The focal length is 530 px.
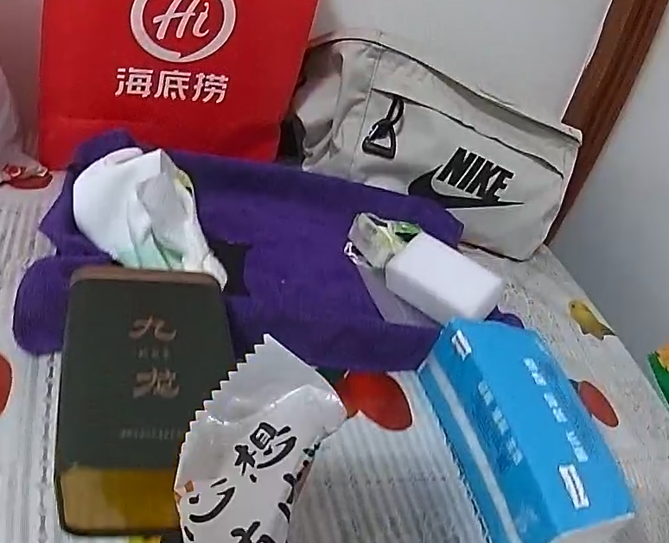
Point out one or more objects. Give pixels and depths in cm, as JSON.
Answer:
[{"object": "grey Nike pouch", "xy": [437, 166], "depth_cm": 52.8}, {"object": "dark green tin", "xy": [139, 407], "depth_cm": 19.1}, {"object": "blue tissue pack", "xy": [524, 451], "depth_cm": 27.1}, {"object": "white block", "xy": [442, 278], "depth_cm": 40.1}, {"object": "purple cloth", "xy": [299, 278], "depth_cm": 40.7}, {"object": "red paper bag", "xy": [182, 19], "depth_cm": 40.1}]

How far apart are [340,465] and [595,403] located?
0.29 meters

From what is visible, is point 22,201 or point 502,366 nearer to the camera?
point 502,366

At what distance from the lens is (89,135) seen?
17.01 inches

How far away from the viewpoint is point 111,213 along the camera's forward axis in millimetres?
312

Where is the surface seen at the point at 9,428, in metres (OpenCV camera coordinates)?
(-0.162, 0.073, 0.221)

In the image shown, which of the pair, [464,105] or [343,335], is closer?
[343,335]

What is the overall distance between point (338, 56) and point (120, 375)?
40.8cm

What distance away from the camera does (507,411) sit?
29.1 centimetres

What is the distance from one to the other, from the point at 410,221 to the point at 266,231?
152 mm

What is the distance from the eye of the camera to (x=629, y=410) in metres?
0.47

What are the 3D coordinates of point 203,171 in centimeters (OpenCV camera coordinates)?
(-11.1, -9.1, 45.5)

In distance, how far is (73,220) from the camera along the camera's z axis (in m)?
0.32

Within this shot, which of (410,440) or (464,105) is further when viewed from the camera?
(464,105)

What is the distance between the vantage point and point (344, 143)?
20.43 inches

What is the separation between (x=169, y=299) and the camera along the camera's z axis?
249 mm

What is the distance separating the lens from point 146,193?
0.30 m

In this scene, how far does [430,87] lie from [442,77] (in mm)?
22
